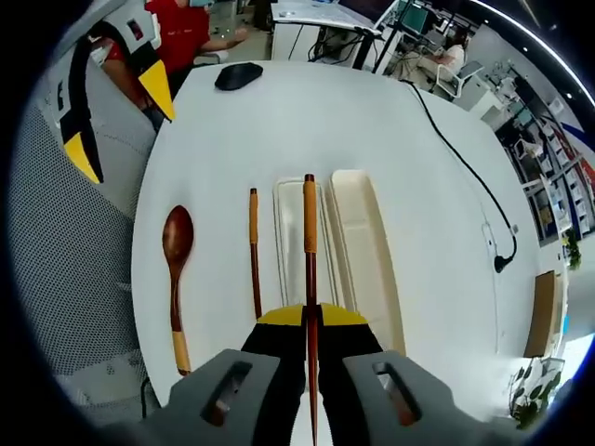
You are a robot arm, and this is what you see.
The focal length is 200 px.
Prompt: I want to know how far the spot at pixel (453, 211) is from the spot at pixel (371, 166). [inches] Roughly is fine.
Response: It comes to 7 inches.

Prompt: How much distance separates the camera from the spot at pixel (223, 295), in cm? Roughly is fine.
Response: 17 centimeters from the camera.

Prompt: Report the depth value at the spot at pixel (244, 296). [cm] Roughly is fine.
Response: Maybe 18 centimeters.

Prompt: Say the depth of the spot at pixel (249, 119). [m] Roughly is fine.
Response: Roughly 0.26 meters from the viewpoint.

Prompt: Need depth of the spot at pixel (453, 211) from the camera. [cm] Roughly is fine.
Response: Roughly 27 centimeters.

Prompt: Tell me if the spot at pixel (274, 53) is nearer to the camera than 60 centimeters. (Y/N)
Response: N.

